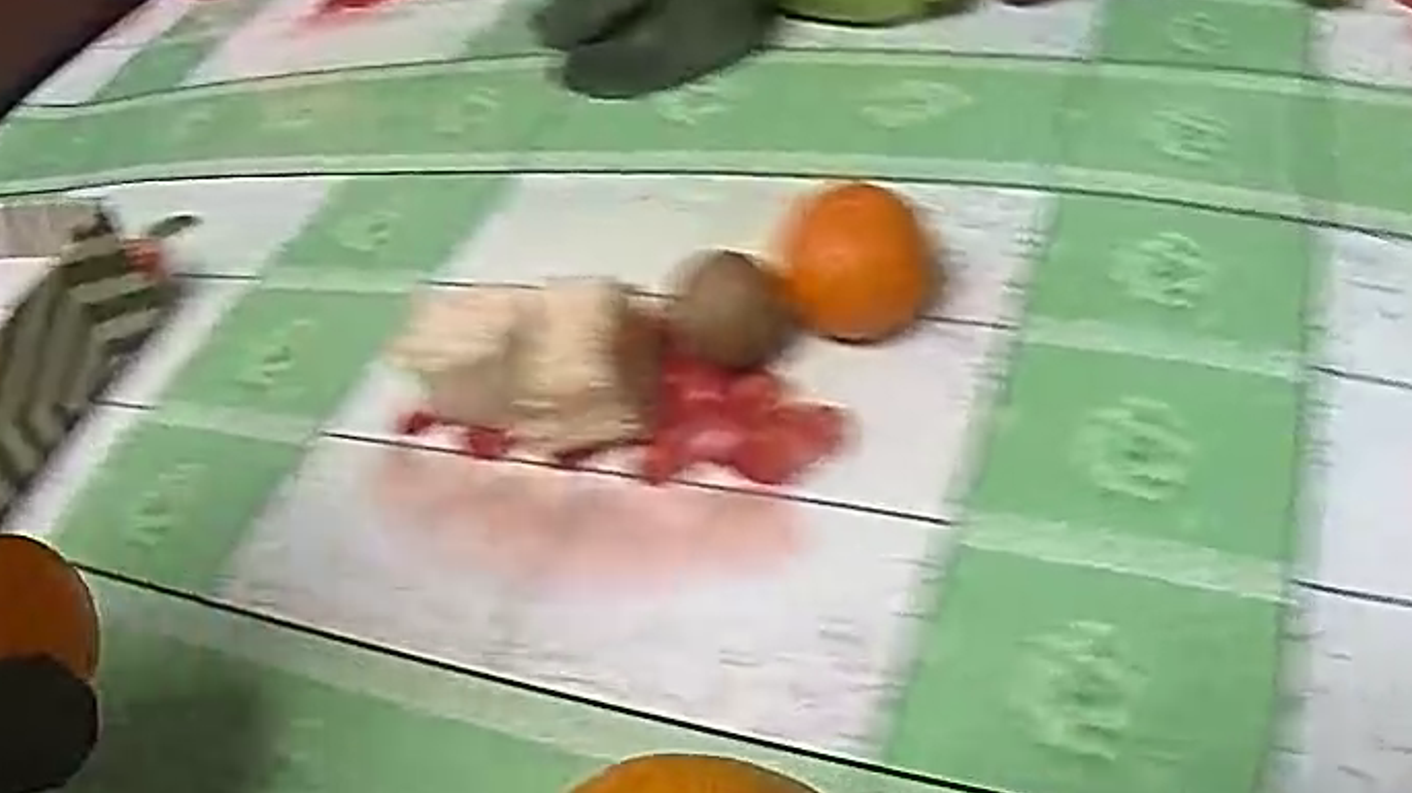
(1) What's the actual width across the round orange at (854, 246)?
A) 2.9cm
B) 24.7cm
C) 12.1cm
D) 5.9cm
Solution: A)
(2) At what distance from the camera does the round orange at (854, 246) appear?
A) 10.8cm
B) 22.6cm
C) 5.1cm
Solution: B)
